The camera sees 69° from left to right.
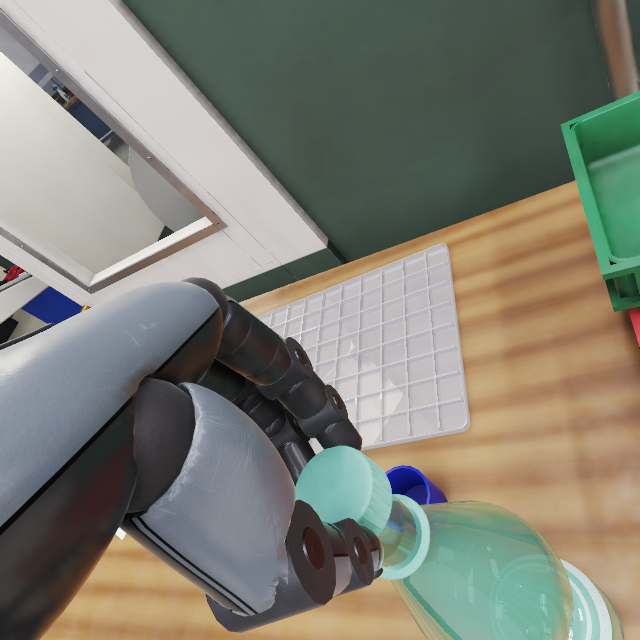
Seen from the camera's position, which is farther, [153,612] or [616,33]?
[153,612]

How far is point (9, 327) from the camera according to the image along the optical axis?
16.271ft

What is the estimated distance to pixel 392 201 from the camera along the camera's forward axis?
0.926 m

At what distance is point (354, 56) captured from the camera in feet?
2.337

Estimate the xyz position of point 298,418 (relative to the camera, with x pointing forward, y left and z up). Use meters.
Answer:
(0.178, 0.008, -0.037)

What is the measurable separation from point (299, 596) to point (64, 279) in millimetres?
1368

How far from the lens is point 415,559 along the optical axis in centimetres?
18.8

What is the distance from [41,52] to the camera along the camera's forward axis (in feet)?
2.455

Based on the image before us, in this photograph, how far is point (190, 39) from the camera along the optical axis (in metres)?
0.725

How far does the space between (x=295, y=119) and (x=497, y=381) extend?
0.556 meters

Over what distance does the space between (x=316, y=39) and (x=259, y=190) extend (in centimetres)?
30.0

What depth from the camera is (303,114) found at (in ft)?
2.628

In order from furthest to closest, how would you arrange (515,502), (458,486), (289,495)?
(458,486), (515,502), (289,495)

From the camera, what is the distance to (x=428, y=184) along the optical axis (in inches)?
34.71

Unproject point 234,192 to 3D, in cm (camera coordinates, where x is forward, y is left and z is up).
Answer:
(93.7, 17.1, 25.6)

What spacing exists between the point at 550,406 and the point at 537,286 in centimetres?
16.2

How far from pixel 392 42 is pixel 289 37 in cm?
15.4

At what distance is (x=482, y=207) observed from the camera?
0.908 m

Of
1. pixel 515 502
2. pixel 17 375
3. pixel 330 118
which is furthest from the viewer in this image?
pixel 330 118

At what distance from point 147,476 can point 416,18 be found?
75.4cm

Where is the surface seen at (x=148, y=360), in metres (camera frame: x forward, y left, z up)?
(0.089, 0.032, -0.008)

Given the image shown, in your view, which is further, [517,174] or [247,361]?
[517,174]

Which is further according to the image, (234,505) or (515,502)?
(515,502)
